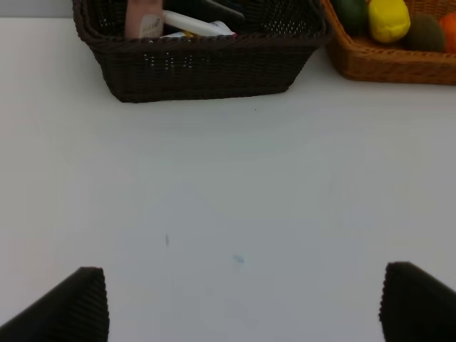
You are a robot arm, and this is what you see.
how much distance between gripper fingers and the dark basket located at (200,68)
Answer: 412 millimetres
